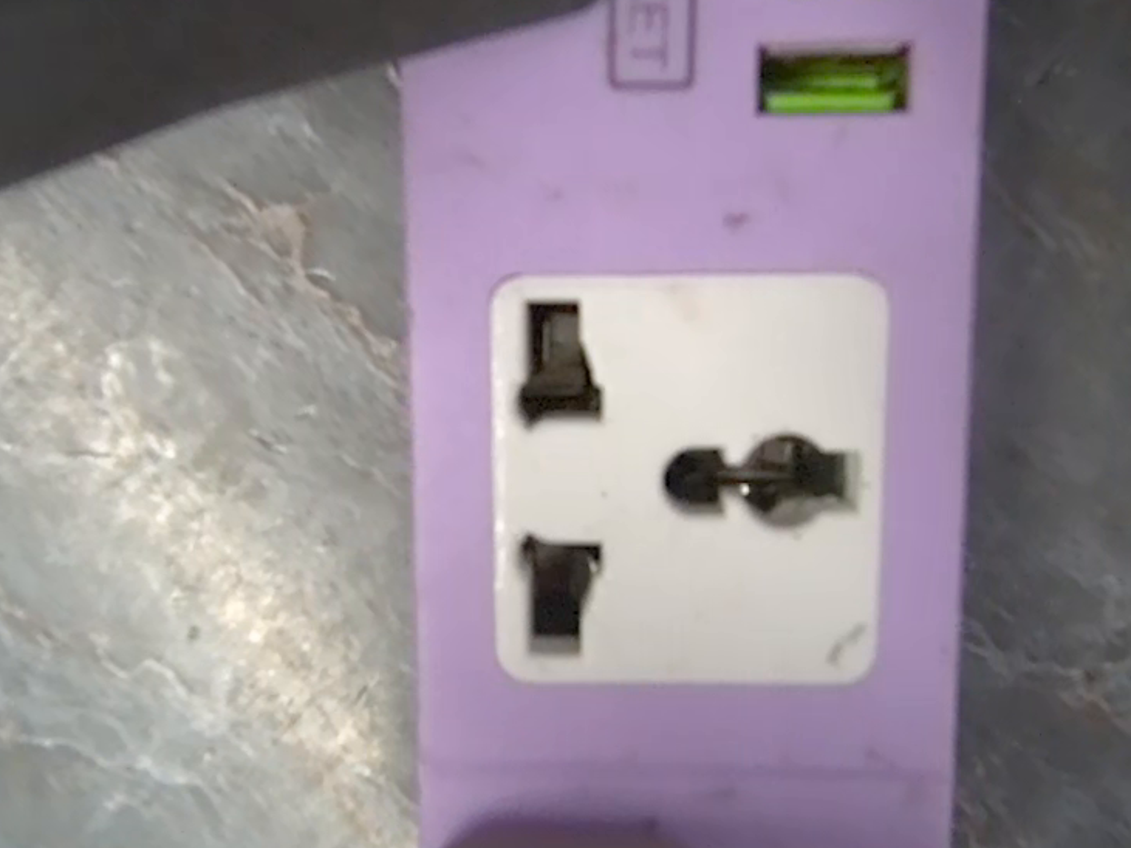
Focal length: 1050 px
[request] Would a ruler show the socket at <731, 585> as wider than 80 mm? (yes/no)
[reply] no
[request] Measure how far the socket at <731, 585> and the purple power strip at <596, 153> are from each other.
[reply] 37 mm
